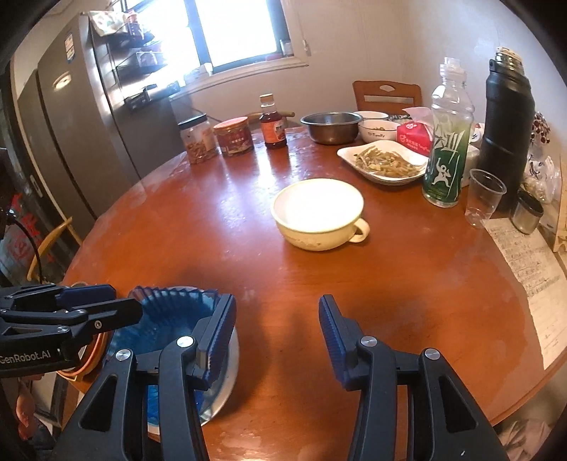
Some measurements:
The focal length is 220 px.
Work out how far the surface at 306,347 is from the camera's viewpoint. Answer: 18.3 centimetres.
Of the surface at 381,311 and the surface at 258,179, which is a longer way from the camera? Answer: The surface at 258,179.
How far is the surface at 270,270 from where the picture was taken? Answer: 25.7 centimetres.
What's the z-distance of the surface at 171,324 from the camera? Answer: 20.3 centimetres.
How far from the camera would you say the surface at 435,244 is? Answer: 23.2 centimetres.
How much distance separates the camera from the surface at 366,233? Answer: 22.8 centimetres.
Give an estimate of the distance between the surface at 270,270 and the surface at 306,347. Answer: 10.4 centimetres.
